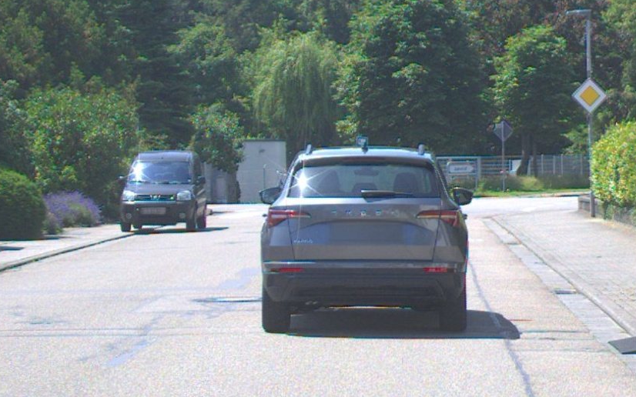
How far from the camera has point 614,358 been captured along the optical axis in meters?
19.5

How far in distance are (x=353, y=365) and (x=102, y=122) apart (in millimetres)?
48430

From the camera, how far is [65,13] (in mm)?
78326

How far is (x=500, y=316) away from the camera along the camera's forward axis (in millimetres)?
24676

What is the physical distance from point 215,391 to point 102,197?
46.5m

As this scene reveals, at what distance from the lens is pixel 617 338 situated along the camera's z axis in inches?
860

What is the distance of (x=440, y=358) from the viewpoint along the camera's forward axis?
19.6 meters

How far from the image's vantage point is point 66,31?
77.9m

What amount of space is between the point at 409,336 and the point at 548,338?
1.16 m

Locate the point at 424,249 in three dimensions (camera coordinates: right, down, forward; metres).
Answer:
(0.88, 0.42, 21.77)

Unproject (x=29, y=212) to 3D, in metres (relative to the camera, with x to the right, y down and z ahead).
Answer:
(-5.69, 0.27, 52.33)

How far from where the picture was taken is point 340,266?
2169 centimetres

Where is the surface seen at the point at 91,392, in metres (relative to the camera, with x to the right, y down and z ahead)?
(-1.42, 1.21, 16.66)

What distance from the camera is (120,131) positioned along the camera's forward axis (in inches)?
2597

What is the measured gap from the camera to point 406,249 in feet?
71.3
